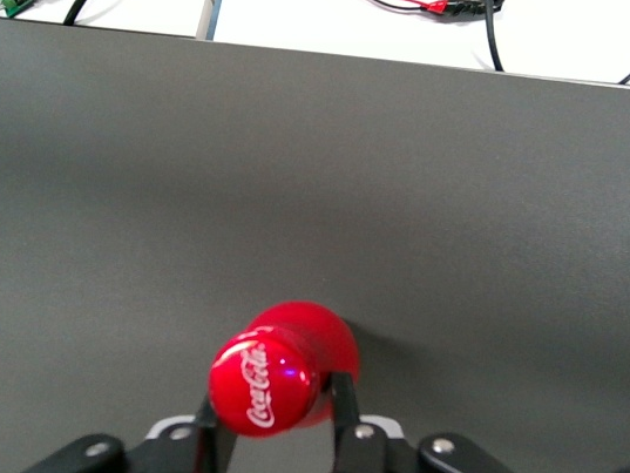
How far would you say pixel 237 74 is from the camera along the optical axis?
338 millimetres

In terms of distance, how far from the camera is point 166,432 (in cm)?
11.0

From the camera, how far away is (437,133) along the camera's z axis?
0.319 m

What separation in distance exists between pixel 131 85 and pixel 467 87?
0.249m

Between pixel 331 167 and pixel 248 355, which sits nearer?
pixel 248 355

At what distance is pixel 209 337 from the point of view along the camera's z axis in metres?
0.300

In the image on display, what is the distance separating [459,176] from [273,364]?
236 mm

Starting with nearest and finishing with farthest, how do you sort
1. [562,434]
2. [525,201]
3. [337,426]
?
[337,426] → [562,434] → [525,201]

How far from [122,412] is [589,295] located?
0.313 m

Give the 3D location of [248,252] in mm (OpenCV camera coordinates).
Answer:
(-46, 11, 310)

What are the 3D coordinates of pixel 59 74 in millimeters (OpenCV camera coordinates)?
(-199, -126, 347)

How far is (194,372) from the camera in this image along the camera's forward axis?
0.970 feet

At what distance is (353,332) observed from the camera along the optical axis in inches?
11.60

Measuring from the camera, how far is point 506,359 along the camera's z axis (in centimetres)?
28.6

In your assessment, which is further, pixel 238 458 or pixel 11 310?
pixel 11 310

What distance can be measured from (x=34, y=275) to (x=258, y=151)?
0.598 ft

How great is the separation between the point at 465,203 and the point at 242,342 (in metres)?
0.230

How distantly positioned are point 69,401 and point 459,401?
255 millimetres

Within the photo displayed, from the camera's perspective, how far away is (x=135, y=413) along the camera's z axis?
11.51 inches

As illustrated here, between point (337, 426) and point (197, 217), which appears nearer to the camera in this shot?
point (337, 426)

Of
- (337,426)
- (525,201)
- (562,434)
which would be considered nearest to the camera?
(337,426)

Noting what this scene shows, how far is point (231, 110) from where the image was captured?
13.08 inches

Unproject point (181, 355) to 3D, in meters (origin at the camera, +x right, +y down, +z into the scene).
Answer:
(-0.089, 0.079, 0.298)
